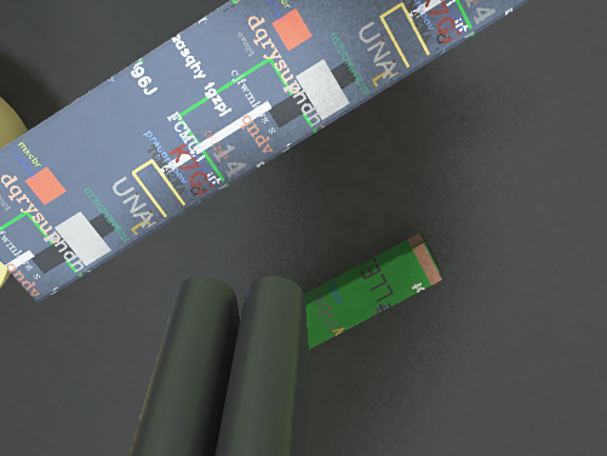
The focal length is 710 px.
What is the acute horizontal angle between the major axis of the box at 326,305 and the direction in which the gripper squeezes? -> 27°
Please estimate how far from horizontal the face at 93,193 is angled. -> 0°
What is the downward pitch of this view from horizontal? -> 70°
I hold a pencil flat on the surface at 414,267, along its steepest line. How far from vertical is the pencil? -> 90°
